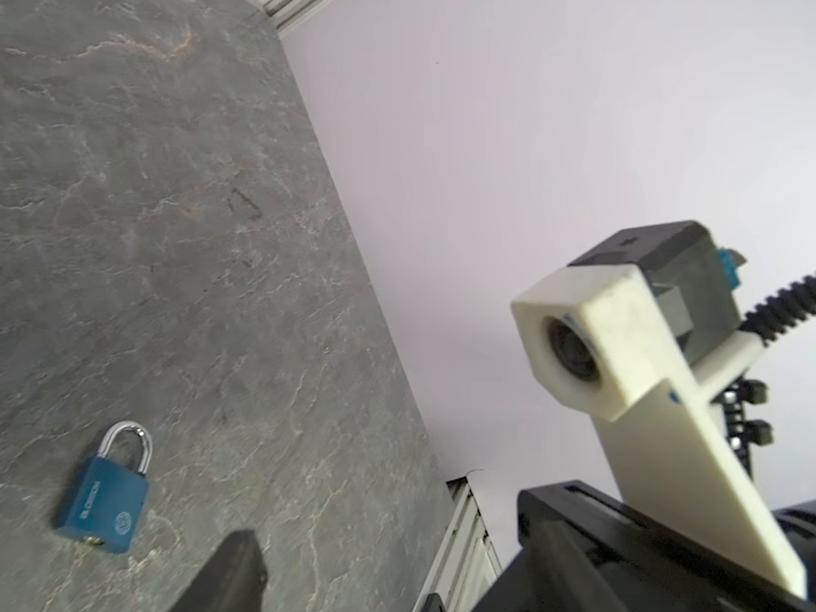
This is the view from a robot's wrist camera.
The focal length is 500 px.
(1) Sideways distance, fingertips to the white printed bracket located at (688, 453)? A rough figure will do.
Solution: right by 76 mm
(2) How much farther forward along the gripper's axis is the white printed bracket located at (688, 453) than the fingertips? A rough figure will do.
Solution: 29 mm
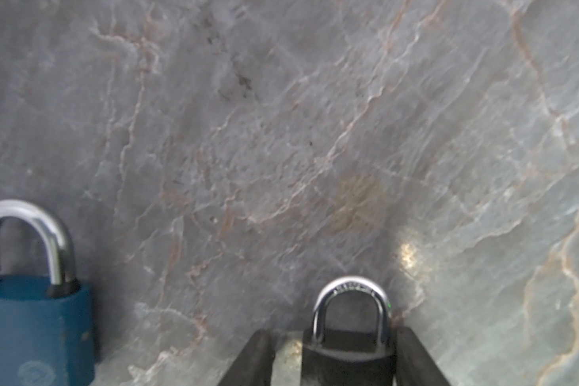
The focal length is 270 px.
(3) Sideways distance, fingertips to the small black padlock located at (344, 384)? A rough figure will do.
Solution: right by 6 mm
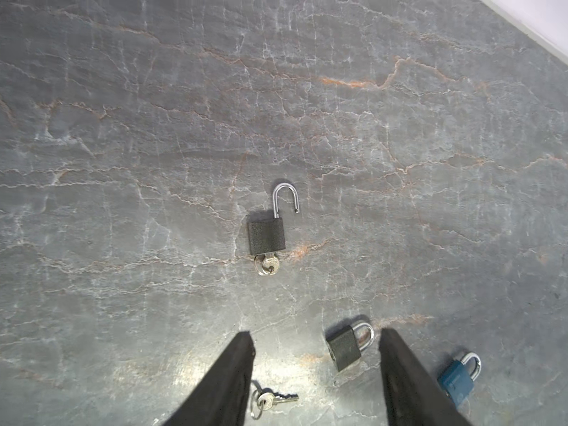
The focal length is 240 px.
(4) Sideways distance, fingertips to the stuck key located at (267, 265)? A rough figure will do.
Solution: left by 39 mm
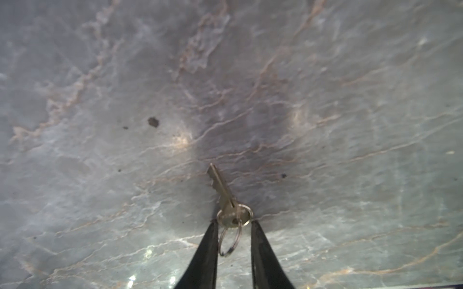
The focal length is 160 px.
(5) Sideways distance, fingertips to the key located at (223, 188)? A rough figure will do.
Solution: left by 4 mm
